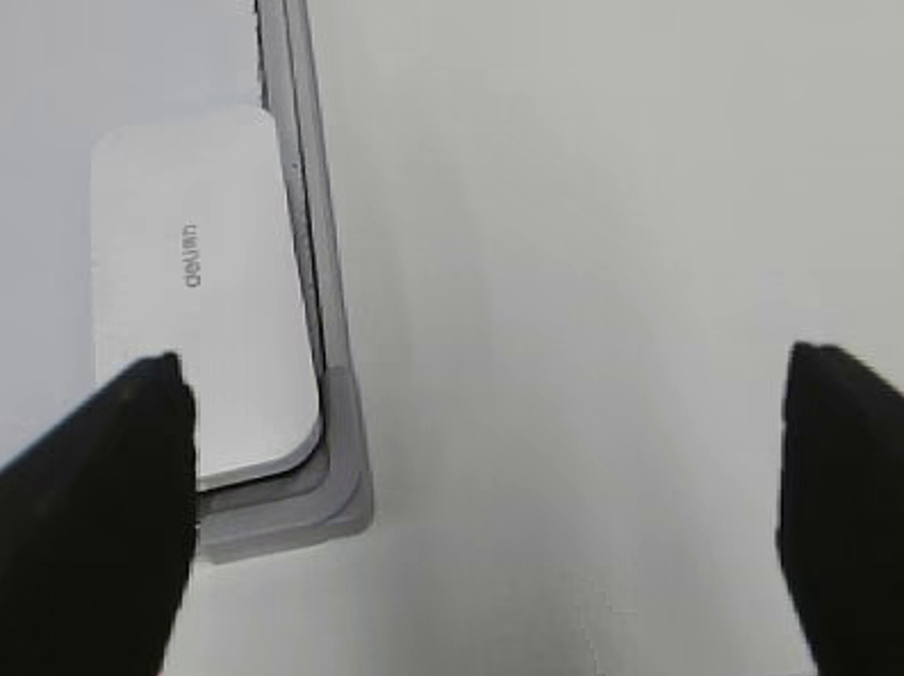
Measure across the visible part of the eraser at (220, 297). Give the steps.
Real span ≈ 6.6 cm
Edge pixels: (91, 317), (300, 285)
Span in the image = sqrt((300 - 91)^2 + (317 - 285)^2) = 211 px
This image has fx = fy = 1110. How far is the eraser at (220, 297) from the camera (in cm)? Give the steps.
Distance = focal length * real span / span in the image = 1110 * 6.6 / 211 = 34.7 cm
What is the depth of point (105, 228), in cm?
37.0
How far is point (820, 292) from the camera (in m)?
0.379
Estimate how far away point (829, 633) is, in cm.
10.6
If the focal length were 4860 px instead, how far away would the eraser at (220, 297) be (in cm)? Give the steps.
Distance = focal length * real span / span in the image = 4860 * 6.6 / 211 = 152.0 cm
